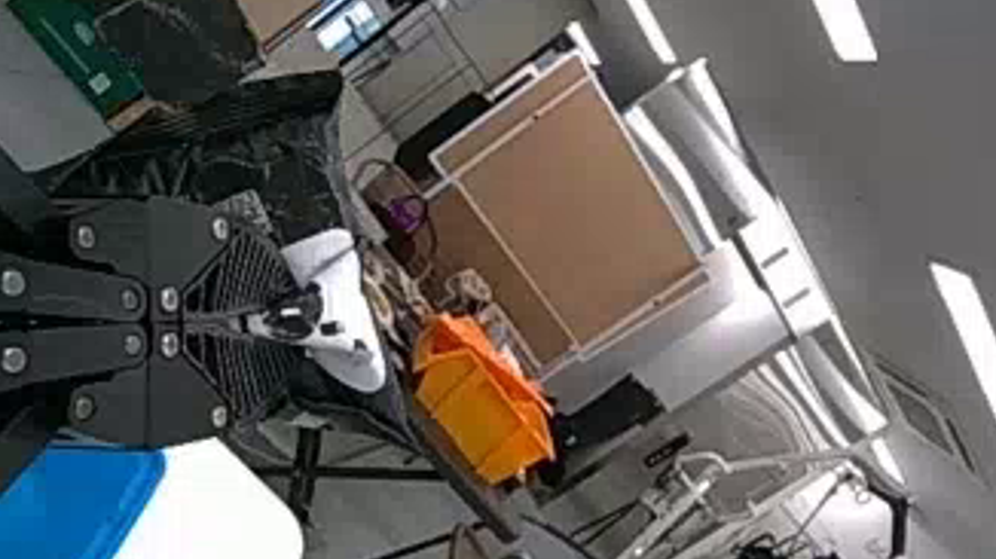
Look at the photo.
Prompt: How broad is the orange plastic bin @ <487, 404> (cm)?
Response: That'd be about 19 cm.

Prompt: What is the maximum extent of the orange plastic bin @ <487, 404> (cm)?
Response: Roughly 36 cm at its longest.

